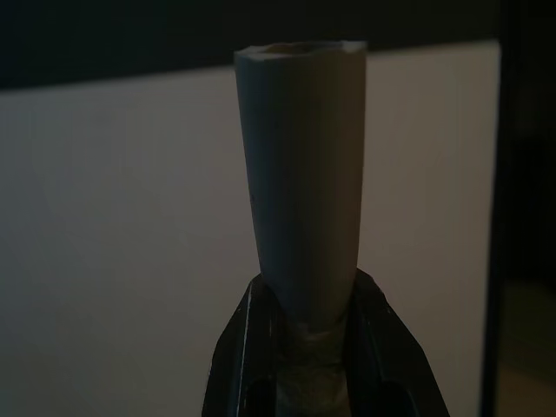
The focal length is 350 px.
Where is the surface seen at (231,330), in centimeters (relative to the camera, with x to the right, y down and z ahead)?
(-0.9, 2.7, 7.6)

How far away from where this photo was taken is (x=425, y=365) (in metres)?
0.069

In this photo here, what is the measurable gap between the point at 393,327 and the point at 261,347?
2.9 cm

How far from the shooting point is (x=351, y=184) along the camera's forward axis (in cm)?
6.8

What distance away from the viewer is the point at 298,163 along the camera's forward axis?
2.50 inches

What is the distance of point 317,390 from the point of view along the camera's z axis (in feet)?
0.293

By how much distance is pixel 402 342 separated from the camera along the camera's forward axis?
0.237 feet

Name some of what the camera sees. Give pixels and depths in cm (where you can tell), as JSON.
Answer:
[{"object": "pale wall", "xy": [122, 243]}, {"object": "grey broom handle", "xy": [302, 183], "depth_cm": 6.5}]

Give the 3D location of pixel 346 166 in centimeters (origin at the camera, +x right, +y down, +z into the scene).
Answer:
(1.3, -0.7, 6.6)

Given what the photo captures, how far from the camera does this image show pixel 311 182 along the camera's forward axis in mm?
65

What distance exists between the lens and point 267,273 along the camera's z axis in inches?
3.22

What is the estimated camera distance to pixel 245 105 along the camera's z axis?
6.5 cm

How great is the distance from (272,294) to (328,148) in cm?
3.8

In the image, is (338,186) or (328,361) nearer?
(338,186)
